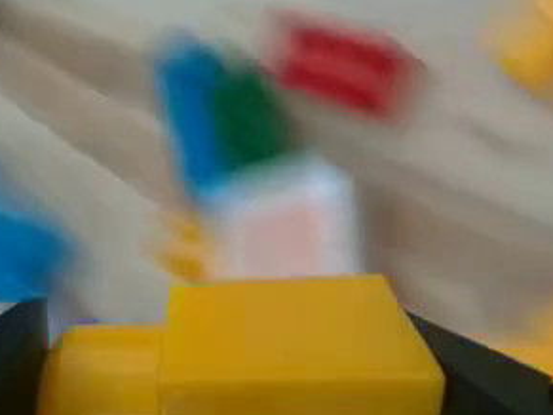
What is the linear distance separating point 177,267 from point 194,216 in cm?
3.3

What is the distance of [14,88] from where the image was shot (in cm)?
50.0

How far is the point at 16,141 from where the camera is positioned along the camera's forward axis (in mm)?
487

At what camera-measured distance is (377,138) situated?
296mm

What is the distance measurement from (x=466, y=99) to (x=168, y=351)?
220mm

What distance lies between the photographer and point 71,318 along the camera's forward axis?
410mm

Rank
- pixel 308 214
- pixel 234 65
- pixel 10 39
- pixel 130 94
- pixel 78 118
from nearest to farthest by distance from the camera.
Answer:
pixel 308 214 < pixel 234 65 < pixel 130 94 < pixel 78 118 < pixel 10 39

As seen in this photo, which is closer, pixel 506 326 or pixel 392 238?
pixel 506 326

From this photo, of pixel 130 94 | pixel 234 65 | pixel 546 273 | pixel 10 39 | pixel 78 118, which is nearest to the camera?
pixel 546 273

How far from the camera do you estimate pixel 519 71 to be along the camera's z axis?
0.795 ft

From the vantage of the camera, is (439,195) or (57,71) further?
(57,71)

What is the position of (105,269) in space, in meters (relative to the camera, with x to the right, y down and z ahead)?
(-0.114, 0.041, 0.397)

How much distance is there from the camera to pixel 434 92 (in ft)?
0.929

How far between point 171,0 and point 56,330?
0.239 metres

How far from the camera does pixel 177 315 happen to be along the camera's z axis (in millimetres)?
94

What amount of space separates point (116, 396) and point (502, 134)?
217mm

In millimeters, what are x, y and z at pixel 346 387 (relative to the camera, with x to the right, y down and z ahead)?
(9, 24, 84)

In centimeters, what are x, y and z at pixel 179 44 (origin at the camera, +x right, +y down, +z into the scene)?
(-6.1, -10.1, 38.3)

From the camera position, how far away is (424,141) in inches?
11.14

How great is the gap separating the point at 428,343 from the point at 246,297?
1.09 inches

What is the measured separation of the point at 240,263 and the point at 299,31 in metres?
0.117

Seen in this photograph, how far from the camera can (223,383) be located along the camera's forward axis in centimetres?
8.2

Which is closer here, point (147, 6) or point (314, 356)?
point (314, 356)
